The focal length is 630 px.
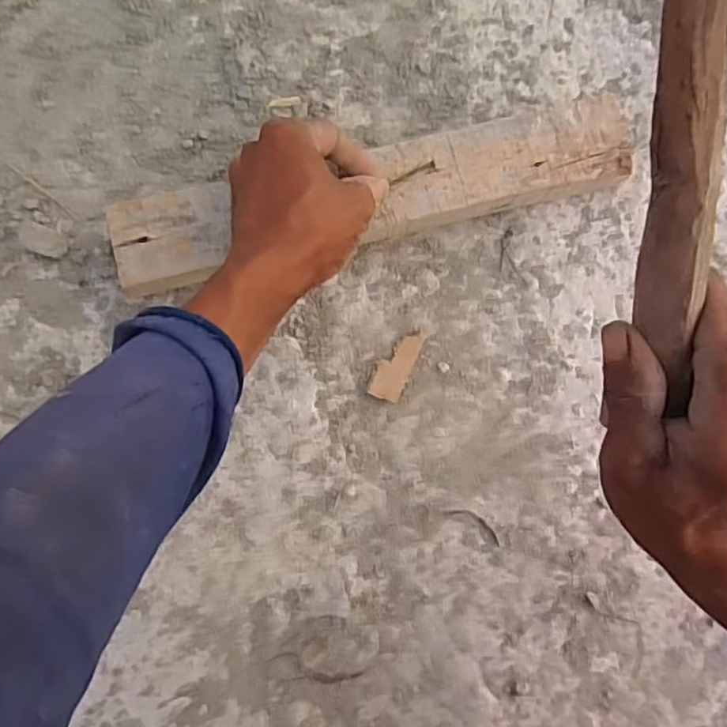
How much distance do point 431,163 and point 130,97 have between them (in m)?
0.217

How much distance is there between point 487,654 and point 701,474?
285 millimetres

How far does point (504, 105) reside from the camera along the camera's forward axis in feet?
1.542

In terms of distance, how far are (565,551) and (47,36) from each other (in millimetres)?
523

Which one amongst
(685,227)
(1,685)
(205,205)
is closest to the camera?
(1,685)

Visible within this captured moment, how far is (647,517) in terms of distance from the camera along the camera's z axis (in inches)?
10.37

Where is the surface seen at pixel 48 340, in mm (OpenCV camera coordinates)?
(-214, -15, 444)

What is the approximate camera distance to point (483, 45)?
0.469 meters

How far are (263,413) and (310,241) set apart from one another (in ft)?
0.519

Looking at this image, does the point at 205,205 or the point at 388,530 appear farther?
the point at 388,530

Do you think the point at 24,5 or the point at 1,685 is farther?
the point at 24,5

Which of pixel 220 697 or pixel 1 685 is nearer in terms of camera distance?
pixel 1 685

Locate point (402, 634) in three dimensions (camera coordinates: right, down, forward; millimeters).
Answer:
(29, 197, 457)

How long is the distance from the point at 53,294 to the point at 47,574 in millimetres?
291

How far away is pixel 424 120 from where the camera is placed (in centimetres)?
46.9

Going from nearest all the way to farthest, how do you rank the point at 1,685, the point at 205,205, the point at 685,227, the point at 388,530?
the point at 1,685 → the point at 685,227 → the point at 205,205 → the point at 388,530

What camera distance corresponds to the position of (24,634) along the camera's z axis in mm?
187

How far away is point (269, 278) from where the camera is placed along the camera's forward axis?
0.314 m

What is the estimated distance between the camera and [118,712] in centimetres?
43.6

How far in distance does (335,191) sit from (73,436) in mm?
192

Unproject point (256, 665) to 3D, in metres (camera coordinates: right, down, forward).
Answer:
(-0.074, 0.212, 0.447)

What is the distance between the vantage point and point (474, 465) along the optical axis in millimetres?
468

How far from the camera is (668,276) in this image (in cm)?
21.7
